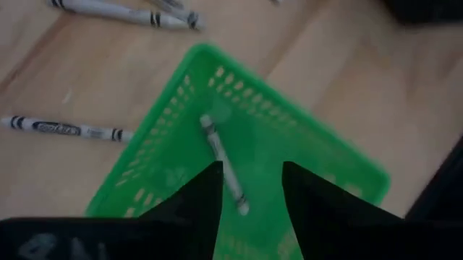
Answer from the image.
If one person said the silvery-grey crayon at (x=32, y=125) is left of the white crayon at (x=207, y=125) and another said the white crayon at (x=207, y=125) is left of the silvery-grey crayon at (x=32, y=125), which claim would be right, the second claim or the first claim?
The first claim

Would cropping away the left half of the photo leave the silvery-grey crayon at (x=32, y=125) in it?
No

